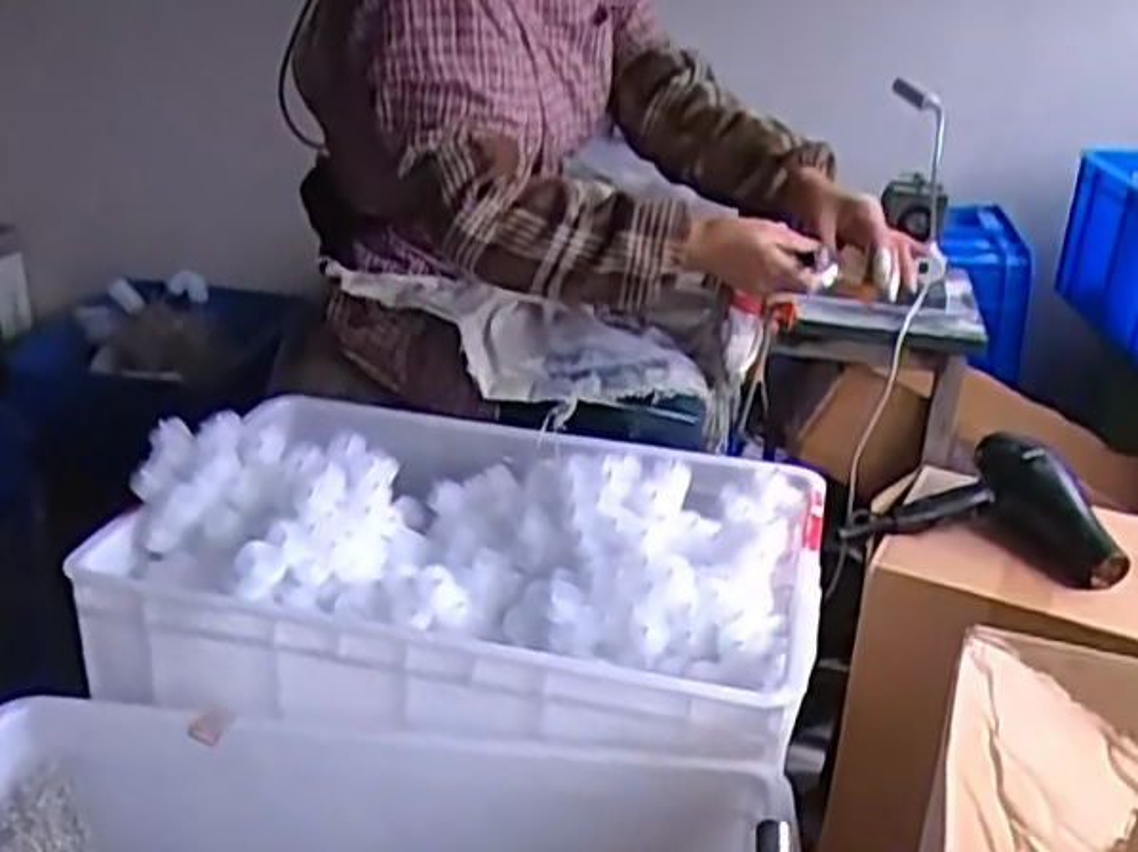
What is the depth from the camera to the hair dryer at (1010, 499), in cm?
125.1
